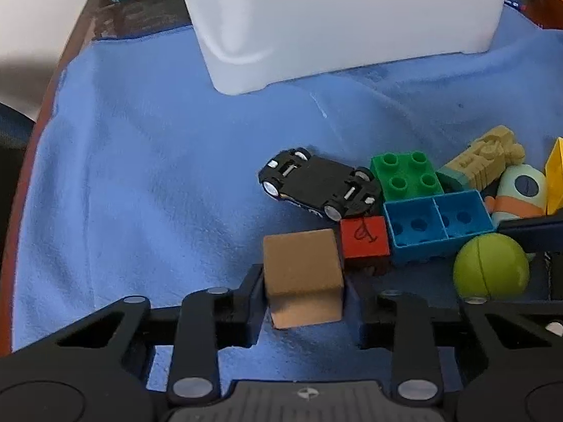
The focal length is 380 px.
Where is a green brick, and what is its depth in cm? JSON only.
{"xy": [406, 173], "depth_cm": 18.0}
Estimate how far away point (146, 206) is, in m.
0.199
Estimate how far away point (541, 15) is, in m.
0.339
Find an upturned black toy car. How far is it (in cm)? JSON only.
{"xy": [319, 183], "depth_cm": 18.2}
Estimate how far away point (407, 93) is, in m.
0.247
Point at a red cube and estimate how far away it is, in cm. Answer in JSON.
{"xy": [365, 237], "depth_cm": 15.7}
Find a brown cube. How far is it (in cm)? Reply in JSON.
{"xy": [302, 275], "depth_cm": 13.6}
